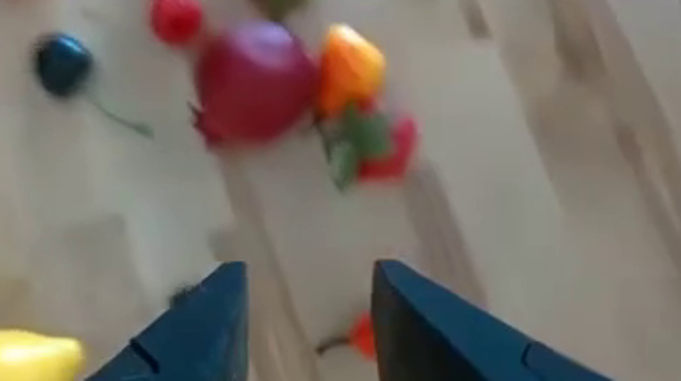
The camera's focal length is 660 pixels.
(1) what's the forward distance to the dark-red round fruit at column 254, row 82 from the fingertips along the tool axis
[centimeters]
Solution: Approximately 14.2 cm
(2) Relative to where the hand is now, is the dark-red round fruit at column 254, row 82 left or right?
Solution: Left
